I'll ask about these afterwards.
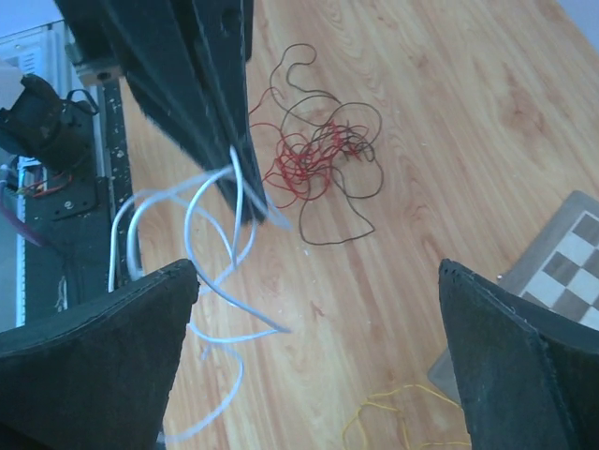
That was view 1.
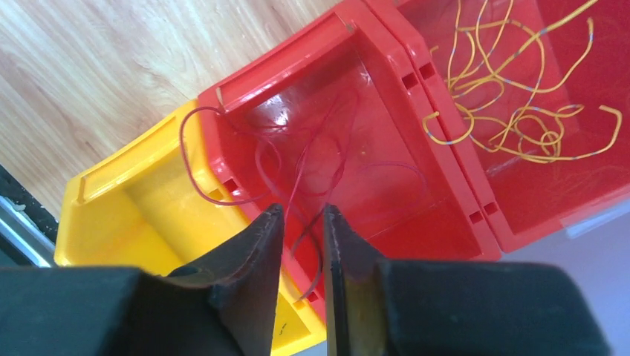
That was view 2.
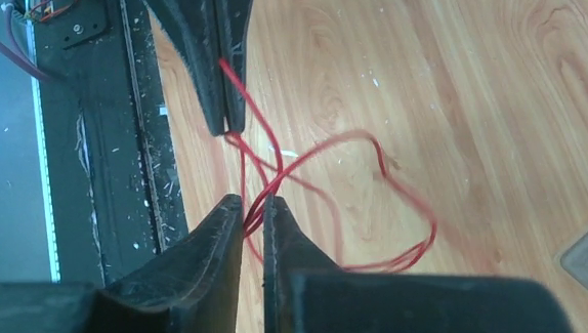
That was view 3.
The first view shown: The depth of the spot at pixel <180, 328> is 13.6 centimetres.
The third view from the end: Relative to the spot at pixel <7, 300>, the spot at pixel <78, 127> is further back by 8.4 centimetres.
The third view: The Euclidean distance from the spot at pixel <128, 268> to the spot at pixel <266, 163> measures 17.9 centimetres.
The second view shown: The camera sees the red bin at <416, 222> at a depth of 25.9 centimetres.
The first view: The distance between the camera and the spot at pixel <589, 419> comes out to 6.0 centimetres.
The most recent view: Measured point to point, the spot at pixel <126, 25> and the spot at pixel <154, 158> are 16.4 centimetres apart.
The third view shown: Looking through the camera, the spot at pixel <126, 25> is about 48.9 centimetres away.
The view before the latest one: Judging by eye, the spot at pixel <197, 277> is 6.9 centimetres from the camera.
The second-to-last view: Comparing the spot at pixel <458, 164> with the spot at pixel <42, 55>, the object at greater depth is the spot at pixel <42, 55>.
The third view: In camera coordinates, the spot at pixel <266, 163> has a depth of 41.5 centimetres.
